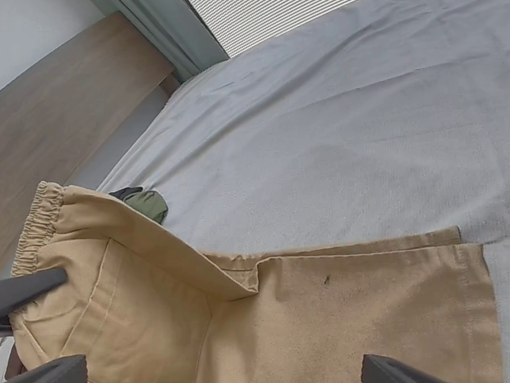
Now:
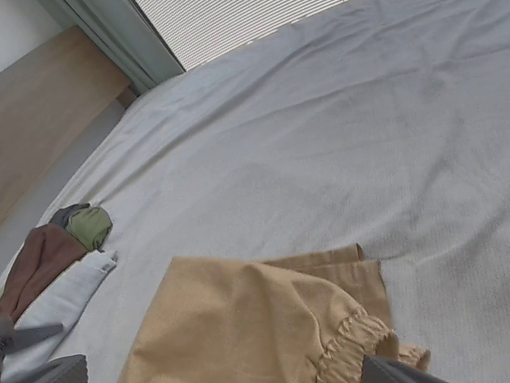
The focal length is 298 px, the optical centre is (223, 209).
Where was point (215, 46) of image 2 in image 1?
[255, 34]
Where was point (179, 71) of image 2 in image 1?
[223, 57]
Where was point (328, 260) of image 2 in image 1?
[426, 242]
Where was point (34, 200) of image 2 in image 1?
[79, 185]
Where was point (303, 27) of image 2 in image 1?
[356, 11]
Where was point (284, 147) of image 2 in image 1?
[358, 129]
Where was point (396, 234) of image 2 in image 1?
[493, 217]
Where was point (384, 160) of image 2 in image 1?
[470, 144]
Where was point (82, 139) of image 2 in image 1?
[126, 124]
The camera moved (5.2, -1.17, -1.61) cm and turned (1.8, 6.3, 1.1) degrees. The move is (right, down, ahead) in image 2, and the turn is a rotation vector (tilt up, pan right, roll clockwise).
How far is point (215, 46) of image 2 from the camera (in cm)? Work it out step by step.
In image 1: (255, 34)
Lens distortion: too large to triangulate
Estimated depth ≈ 119.8 cm
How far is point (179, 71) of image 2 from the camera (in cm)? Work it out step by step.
In image 1: (223, 57)
Lens distortion: too large to triangulate
Estimated depth ≈ 126.9 cm
